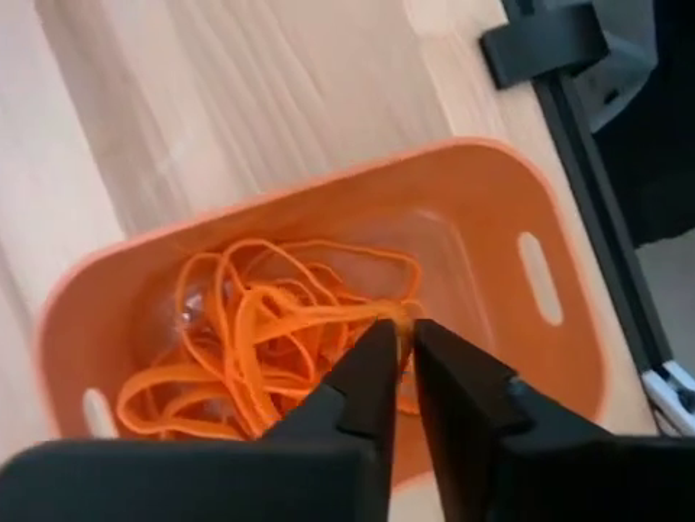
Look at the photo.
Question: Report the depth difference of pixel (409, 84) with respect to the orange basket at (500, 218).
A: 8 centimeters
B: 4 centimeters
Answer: B

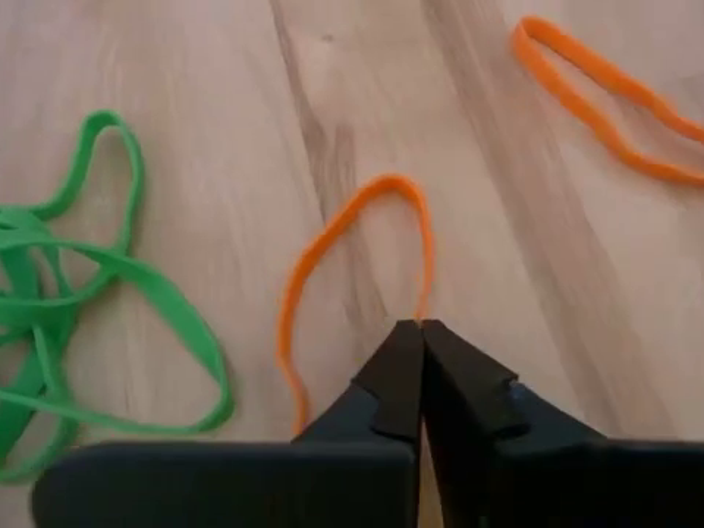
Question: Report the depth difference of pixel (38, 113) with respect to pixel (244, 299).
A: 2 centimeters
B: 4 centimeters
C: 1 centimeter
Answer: A

